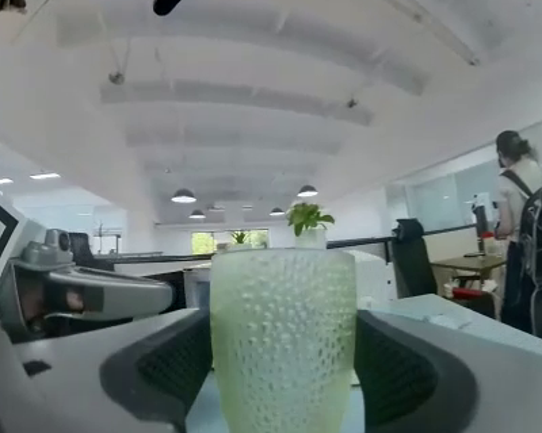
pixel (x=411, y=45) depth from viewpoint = 1.94 metres
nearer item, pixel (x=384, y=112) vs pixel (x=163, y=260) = pixel (x=163, y=260)
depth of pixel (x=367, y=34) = 1.94 metres
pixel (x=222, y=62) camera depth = 2.56 metres
